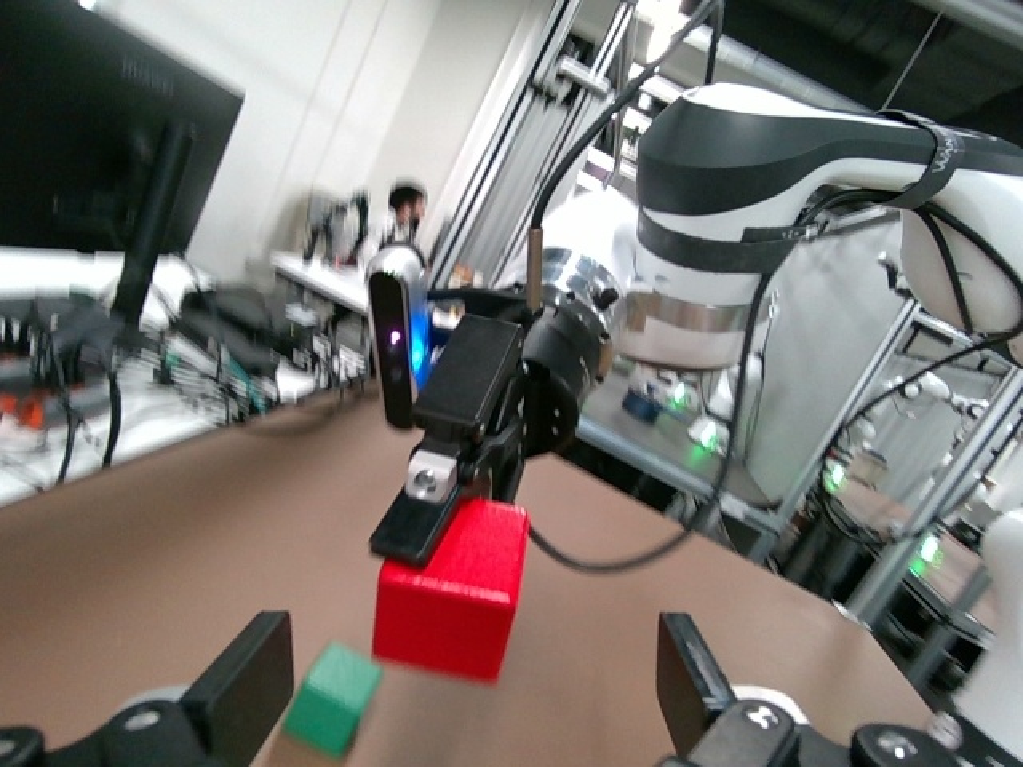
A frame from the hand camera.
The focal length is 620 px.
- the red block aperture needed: 0.062 metres.
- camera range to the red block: 0.265 metres.
